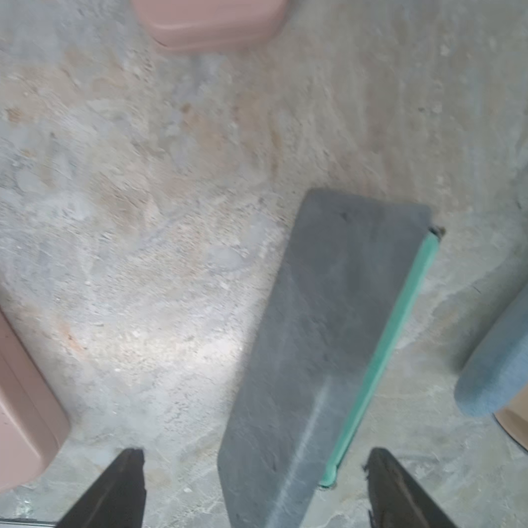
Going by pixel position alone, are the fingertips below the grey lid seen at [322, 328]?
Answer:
yes
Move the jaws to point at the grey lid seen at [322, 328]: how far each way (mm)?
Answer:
26 to the right; 5 up
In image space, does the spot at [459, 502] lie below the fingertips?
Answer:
yes
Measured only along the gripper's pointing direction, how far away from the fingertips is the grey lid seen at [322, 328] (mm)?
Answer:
50
